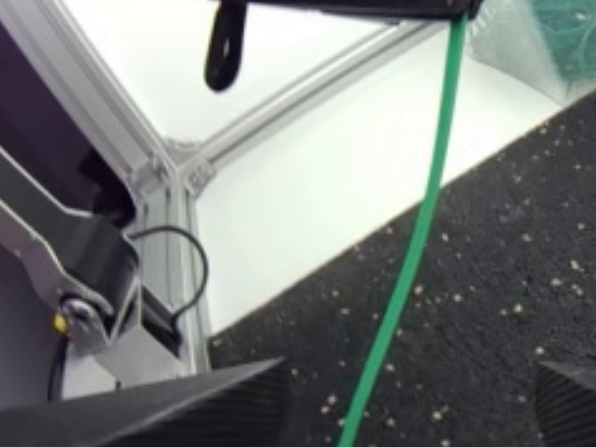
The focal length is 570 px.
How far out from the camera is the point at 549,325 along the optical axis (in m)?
0.337

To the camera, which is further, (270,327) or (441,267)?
(270,327)

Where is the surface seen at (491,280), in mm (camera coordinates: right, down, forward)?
(138, 41, 392)

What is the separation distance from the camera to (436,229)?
1.521 feet

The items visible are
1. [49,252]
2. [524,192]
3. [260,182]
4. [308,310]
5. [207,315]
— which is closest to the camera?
[49,252]

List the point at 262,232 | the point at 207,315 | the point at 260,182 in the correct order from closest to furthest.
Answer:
the point at 207,315 < the point at 262,232 < the point at 260,182

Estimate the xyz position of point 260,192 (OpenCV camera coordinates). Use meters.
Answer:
(-0.047, -0.039, 0.708)

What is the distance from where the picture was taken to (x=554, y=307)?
1.129 feet

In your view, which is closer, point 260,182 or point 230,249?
point 230,249

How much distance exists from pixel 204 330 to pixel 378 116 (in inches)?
13.03

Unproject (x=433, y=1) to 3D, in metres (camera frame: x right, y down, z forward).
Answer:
(0.028, -0.049, 0.117)

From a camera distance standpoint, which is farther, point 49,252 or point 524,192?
point 524,192

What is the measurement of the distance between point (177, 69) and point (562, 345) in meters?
0.641

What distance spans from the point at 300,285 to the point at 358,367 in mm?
123

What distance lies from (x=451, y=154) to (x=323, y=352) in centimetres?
24.1

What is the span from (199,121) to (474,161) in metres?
0.447

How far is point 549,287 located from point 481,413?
0.101 meters

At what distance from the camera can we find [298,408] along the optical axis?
409mm

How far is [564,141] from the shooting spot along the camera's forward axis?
17.80 inches

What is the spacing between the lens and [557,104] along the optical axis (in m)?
0.517

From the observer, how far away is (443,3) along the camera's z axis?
4.53 inches

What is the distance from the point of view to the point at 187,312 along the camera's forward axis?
53.8 centimetres

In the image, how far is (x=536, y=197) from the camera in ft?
1.390
